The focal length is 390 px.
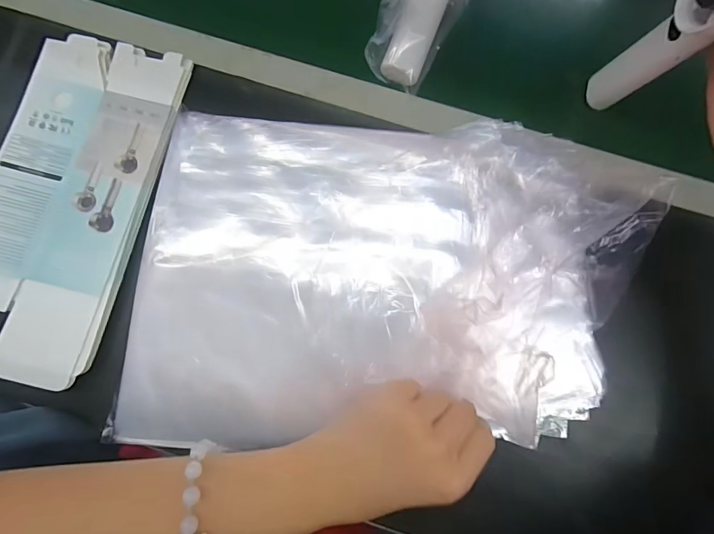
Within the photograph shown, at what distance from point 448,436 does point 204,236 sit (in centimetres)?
21.1

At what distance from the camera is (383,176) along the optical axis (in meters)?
0.298

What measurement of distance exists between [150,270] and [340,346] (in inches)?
5.91

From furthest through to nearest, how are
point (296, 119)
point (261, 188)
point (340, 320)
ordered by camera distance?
1. point (296, 119)
2. point (261, 188)
3. point (340, 320)

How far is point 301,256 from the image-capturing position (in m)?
0.277

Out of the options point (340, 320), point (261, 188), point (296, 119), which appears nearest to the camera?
point (340, 320)

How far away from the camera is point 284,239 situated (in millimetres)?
281

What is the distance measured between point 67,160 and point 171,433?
231mm

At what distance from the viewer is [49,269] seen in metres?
0.295

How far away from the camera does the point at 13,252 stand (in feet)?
0.967

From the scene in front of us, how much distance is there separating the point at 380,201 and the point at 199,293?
14.7 cm

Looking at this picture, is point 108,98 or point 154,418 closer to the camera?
point 154,418

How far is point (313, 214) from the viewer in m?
0.290

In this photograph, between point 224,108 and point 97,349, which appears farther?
point 224,108

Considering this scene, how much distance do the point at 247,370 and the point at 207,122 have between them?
0.210m

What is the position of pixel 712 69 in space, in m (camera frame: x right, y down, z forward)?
(0.251, -0.139, 0.282)

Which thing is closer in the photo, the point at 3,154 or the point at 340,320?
the point at 340,320

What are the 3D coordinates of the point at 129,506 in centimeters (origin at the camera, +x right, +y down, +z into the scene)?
(-13.6, 14.3, 23.1)

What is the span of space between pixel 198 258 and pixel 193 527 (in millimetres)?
162

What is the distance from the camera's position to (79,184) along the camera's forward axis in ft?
1.010

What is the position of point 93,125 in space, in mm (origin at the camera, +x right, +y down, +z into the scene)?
(-214, -114, 315)

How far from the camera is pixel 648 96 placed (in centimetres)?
33.3

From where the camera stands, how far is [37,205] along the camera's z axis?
0.301 meters
